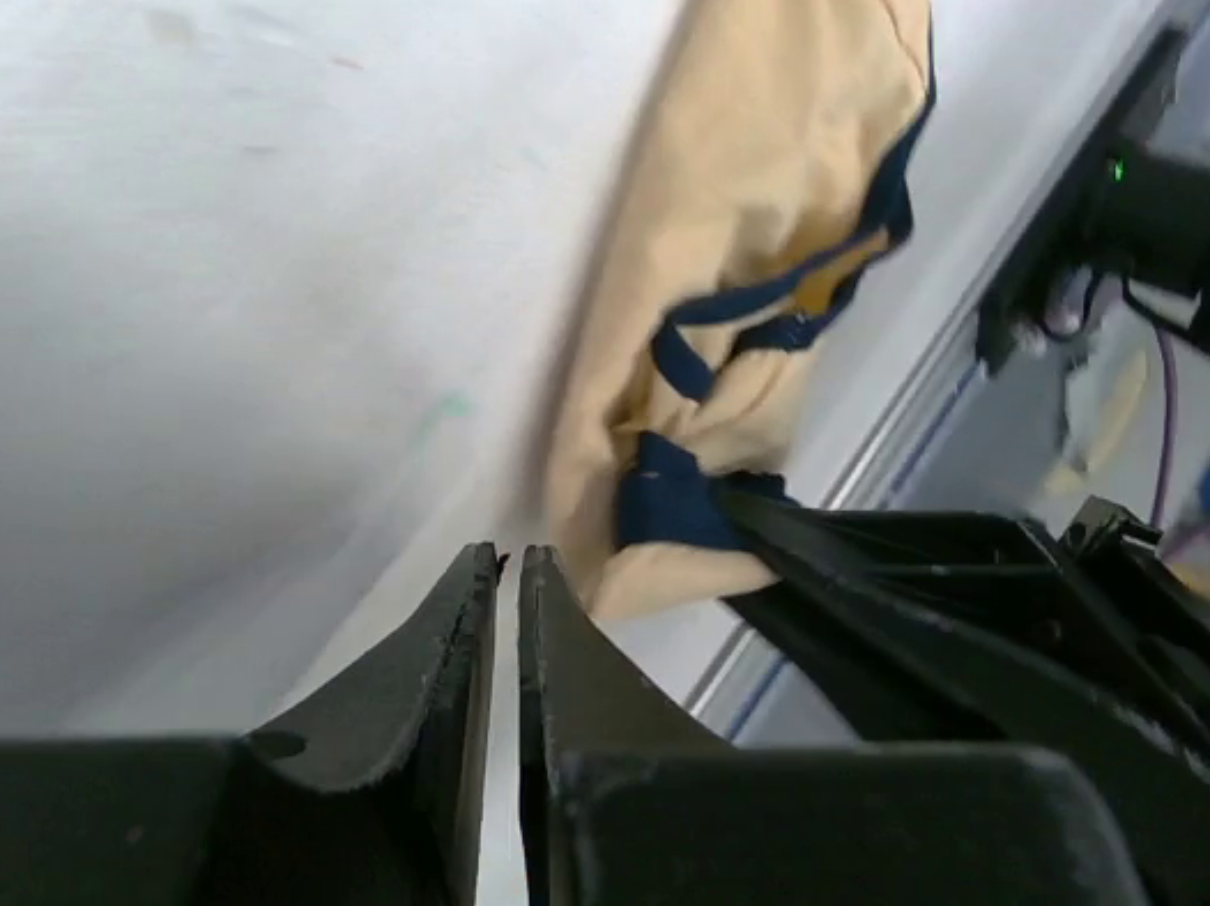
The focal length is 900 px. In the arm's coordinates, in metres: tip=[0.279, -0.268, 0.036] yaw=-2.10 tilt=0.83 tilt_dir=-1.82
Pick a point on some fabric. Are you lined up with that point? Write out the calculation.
Fabric: at (764, 196)
Going straight down, the gripper lands at: (402, 474)
Offset right in the picture ≈ 0.086 m
Offset up in the picture ≈ 0.033 m
Picture right, in the arm's axes = (cos(yaw), sin(yaw)) = (cos(-2.10), sin(-2.10)) = (-0.505, -0.863)
Picture up, in the arm's axes = (-sin(yaw), cos(yaw)) = (0.863, -0.505)
Move = offset right × picture right + offset up × picture up = 0.086 × (-0.505, -0.863) + 0.033 × (0.863, -0.505) = (-0.015, -0.091) m
New position = tip + move = (0.279, -0.268) + (-0.015, -0.091) = (0.264, -0.359) m
Length of the move = √((-0.015)² + (-0.091)²) = 0.092 m
Lined up (within 0.02 m)? 0.092 ≥ 0.02, so no
